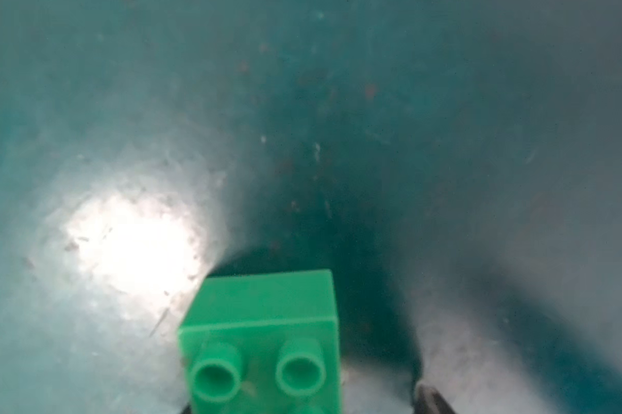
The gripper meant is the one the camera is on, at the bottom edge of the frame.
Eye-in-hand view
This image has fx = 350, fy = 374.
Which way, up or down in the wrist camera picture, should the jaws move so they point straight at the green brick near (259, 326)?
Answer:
up
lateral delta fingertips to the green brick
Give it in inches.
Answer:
left: 0.4
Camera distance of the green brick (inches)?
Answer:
2.7
